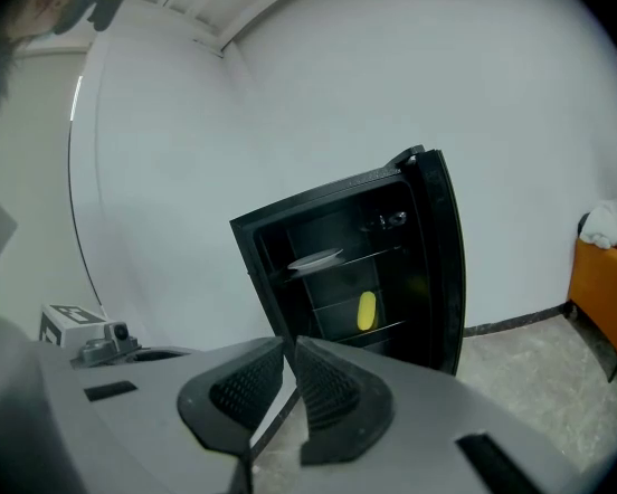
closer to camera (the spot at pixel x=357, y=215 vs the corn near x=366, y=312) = The corn near x=366, y=312.
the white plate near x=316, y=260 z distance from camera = 47.8cm.
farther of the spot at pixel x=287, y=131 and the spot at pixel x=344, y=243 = The spot at pixel x=287, y=131.
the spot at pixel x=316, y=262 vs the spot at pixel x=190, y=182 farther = The spot at pixel x=190, y=182.
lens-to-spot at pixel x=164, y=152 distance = 52.7cm.
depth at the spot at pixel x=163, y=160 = 52.1cm.
